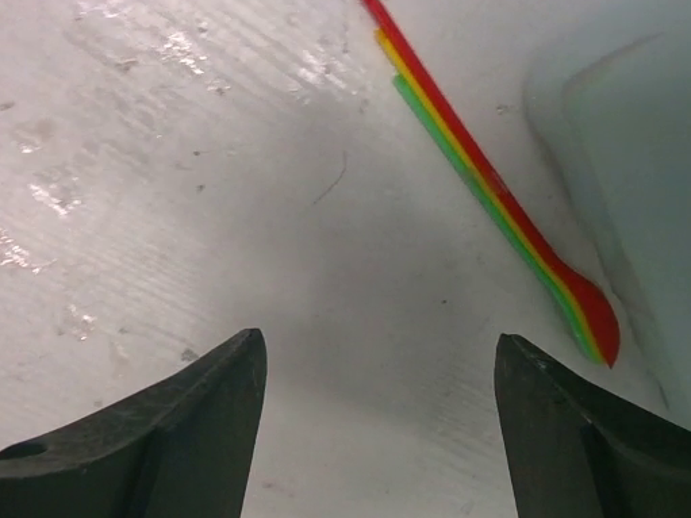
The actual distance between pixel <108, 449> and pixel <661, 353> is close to 0.19 meters.
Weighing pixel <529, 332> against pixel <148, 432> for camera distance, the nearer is pixel <148, 432>.
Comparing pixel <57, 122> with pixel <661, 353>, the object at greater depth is pixel <661, 353>.
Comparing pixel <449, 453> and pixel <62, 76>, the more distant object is pixel <449, 453>.
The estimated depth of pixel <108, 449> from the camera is 0.08 meters.
